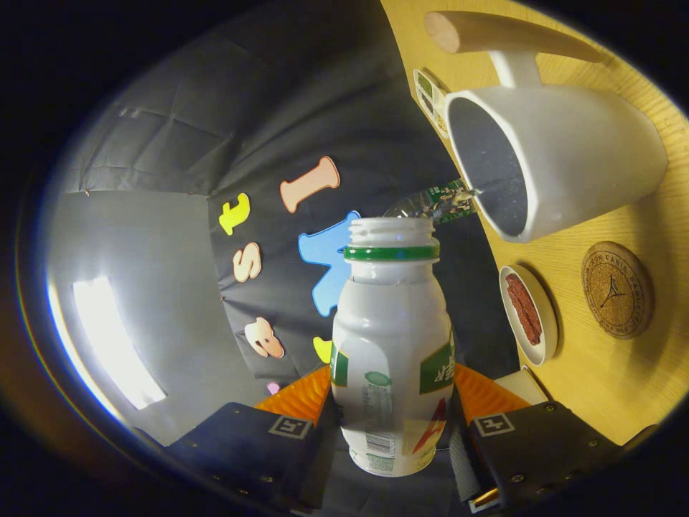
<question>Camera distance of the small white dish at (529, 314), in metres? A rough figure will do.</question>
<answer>Around 0.24 metres.</answer>
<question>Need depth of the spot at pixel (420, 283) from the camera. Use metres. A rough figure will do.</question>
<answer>Around 0.08 metres.</answer>
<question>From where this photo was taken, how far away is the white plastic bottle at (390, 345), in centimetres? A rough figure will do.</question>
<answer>Around 8 centimetres.</answer>
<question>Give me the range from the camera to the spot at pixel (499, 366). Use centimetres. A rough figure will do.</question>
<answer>Around 57 centimetres.</answer>
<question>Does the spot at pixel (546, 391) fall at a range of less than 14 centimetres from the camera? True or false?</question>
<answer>False.</answer>
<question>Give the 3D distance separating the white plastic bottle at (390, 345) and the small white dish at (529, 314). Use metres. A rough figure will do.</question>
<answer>Around 0.28 metres.</answer>
